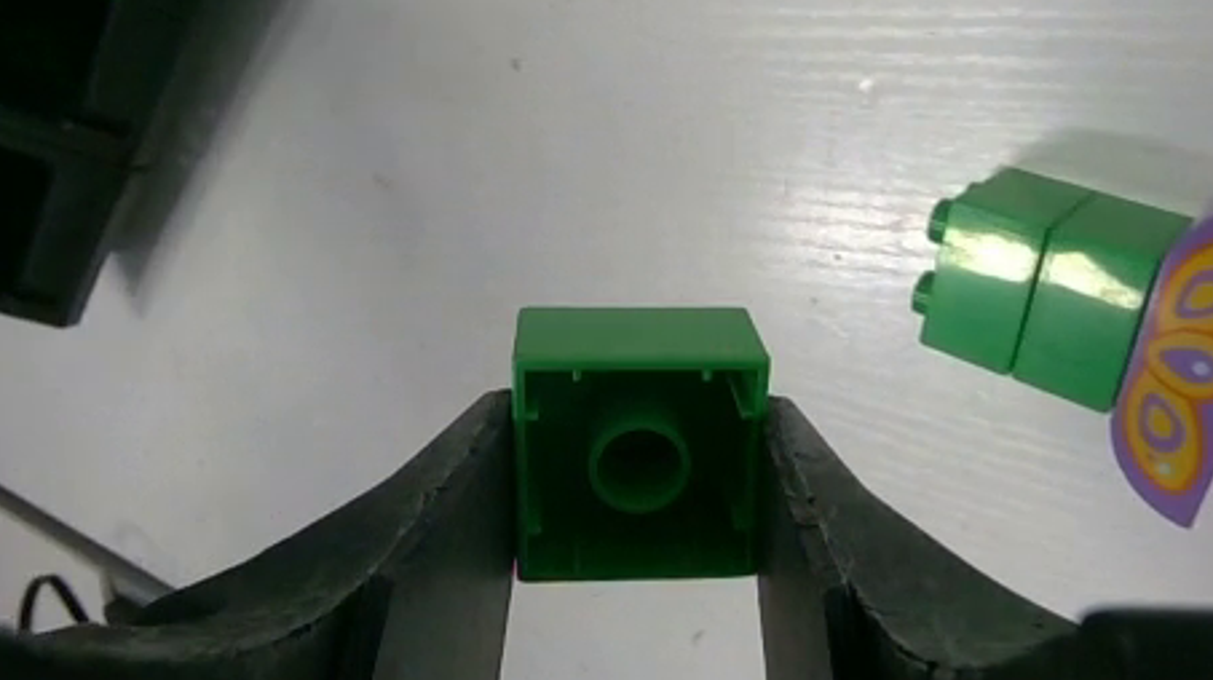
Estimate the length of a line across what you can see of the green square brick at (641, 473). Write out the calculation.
Actual size ≈ 3.5 cm
Endpoints: (641, 309), (641, 576)
Size in the image = 576 - 309 = 267 px
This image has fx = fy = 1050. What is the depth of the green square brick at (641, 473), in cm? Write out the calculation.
Depth = focal length * actual size / size in the image = 1050 * 3.5 / 267 = 13.8 cm
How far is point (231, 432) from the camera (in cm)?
45.9
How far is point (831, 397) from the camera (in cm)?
26.7
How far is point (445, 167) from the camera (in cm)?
32.7
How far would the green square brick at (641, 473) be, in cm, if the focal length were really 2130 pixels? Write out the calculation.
Depth = focal length * actual size / size in the image = 2130 * 3.5 / 267 = 27.9 cm
